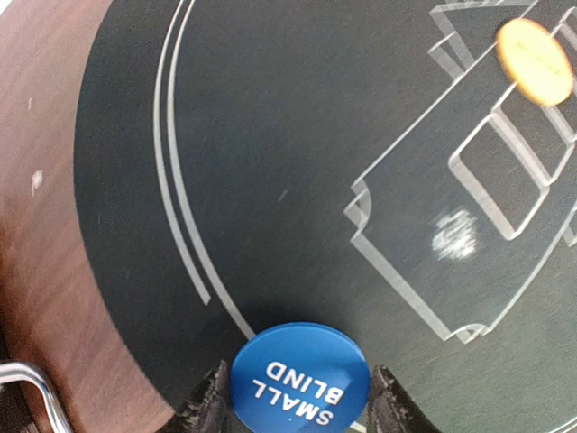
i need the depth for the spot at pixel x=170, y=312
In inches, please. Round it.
4

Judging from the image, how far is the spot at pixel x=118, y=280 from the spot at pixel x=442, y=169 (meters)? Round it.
0.14

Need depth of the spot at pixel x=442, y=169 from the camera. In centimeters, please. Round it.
11

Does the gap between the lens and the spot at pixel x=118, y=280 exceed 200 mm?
Nope

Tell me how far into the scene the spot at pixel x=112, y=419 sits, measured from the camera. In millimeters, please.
112

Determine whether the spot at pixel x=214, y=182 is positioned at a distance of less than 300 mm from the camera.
Yep

